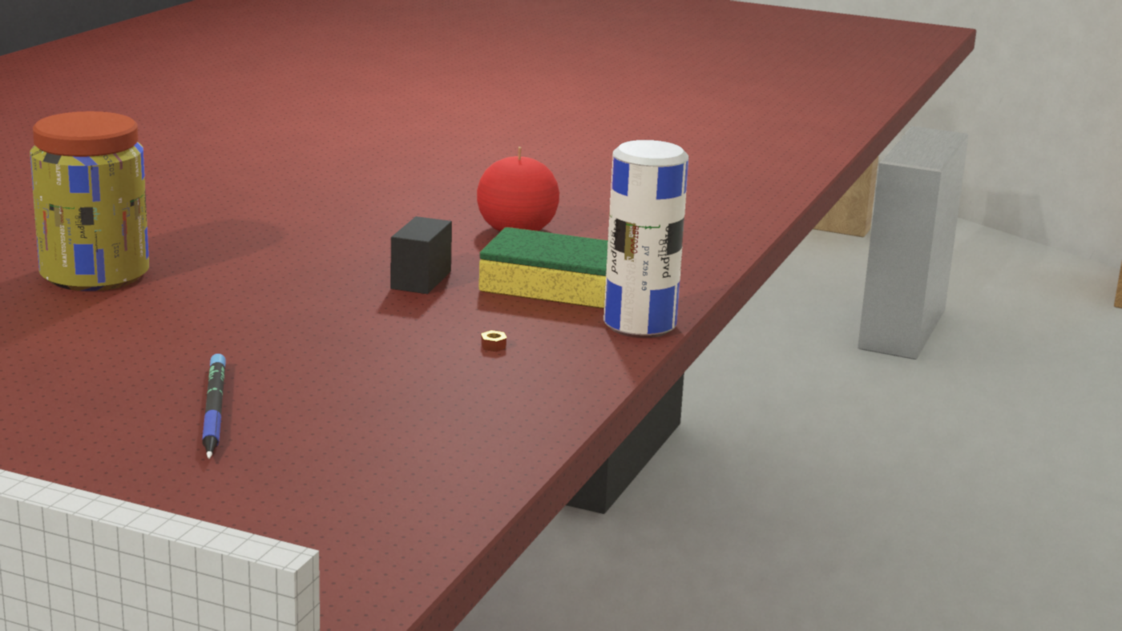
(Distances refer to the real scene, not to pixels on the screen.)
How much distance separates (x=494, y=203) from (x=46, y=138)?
0.36 m

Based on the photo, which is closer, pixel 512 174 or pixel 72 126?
pixel 72 126

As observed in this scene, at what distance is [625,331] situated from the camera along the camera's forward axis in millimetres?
1203

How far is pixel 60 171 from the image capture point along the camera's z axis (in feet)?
3.96

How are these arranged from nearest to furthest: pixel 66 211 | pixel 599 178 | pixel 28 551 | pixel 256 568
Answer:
pixel 256 568, pixel 28 551, pixel 66 211, pixel 599 178

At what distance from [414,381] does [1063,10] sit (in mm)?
3415

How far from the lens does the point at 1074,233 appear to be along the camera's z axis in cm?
427.2

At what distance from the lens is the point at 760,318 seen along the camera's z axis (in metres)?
3.78

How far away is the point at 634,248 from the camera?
46.42 inches

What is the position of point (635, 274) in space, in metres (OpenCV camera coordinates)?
(0.053, -0.029, 1.185)

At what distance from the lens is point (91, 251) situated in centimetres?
123.1

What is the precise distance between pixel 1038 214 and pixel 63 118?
348.6 centimetres

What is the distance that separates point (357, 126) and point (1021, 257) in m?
2.89

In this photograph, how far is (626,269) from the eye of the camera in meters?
1.19

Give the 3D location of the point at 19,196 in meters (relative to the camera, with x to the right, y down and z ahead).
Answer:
(-0.466, -0.102, 1.448)

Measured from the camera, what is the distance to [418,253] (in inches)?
49.60
